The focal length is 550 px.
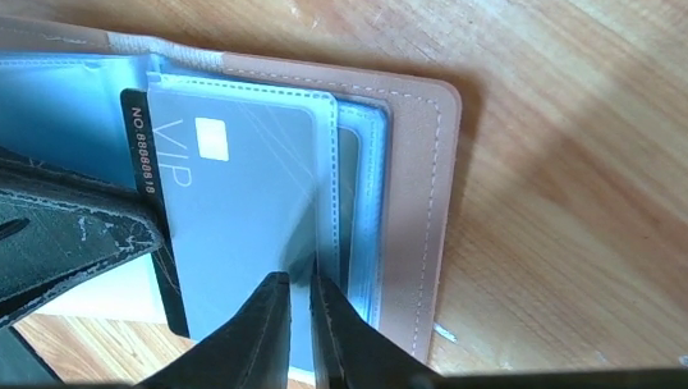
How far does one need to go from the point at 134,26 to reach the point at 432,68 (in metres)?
0.09

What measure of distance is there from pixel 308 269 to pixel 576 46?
3.22 inches

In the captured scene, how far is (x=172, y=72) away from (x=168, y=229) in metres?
0.05

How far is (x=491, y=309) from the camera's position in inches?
5.36

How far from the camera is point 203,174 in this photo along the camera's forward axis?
144 mm

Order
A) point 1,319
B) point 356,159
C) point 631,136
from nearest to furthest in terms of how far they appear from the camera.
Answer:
point 631,136 < point 356,159 < point 1,319

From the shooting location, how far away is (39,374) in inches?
11.49

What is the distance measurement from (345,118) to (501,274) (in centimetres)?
5.2

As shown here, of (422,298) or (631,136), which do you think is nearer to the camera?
(631,136)

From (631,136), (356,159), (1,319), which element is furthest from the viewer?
(1,319)

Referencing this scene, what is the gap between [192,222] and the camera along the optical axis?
0.15 m

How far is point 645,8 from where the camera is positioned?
99 mm

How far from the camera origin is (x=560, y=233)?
121 mm

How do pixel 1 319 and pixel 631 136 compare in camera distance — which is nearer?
pixel 631 136

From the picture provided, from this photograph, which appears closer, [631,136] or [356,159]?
[631,136]

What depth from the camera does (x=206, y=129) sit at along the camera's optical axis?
0.14 meters

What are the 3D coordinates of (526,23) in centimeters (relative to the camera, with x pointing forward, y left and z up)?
(10.9, -3.5, 3.3)

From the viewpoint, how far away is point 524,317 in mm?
132

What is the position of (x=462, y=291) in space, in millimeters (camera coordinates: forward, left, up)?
(138, -29, -24)

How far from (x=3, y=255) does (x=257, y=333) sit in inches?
3.62

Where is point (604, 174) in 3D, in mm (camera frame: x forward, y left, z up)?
(112, -51, 4)

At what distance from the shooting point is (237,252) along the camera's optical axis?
0.15m
